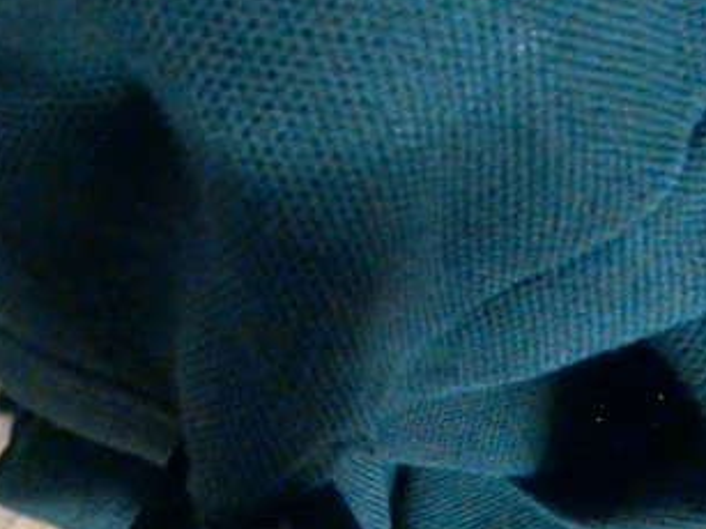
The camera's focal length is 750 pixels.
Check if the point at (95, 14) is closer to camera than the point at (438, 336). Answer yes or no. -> Yes.
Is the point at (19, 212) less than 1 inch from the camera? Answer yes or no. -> No.
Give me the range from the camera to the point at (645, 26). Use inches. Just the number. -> 3.0
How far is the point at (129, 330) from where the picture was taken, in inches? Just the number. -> 3.5
